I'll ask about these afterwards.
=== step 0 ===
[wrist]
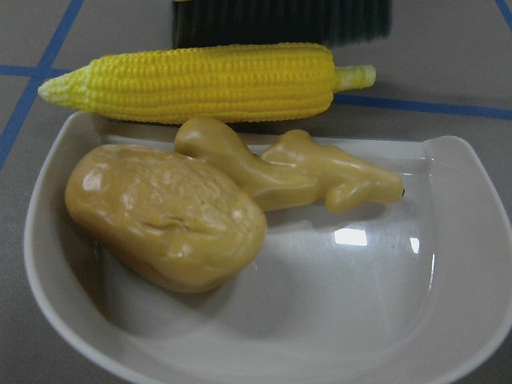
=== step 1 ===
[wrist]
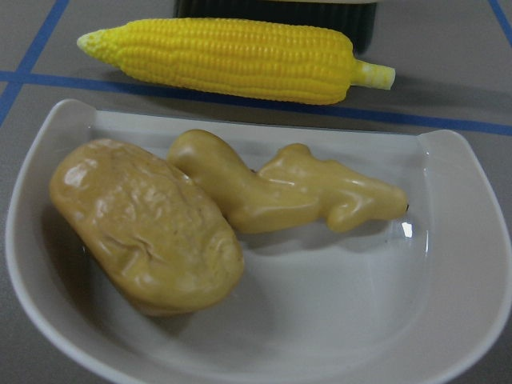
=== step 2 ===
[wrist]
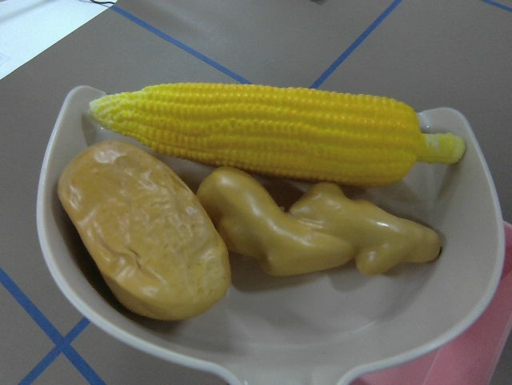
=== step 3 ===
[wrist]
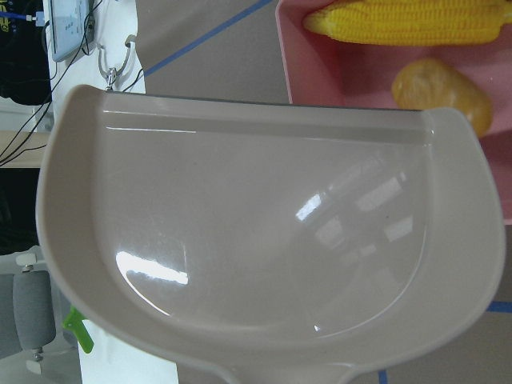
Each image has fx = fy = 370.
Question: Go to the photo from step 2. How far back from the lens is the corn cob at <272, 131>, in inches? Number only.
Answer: 7.0

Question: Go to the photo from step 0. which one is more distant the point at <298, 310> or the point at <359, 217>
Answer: point at <359, 217>

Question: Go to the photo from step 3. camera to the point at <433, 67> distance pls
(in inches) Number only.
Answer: 13.4

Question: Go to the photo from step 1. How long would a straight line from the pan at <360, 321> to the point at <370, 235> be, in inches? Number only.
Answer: 2.0

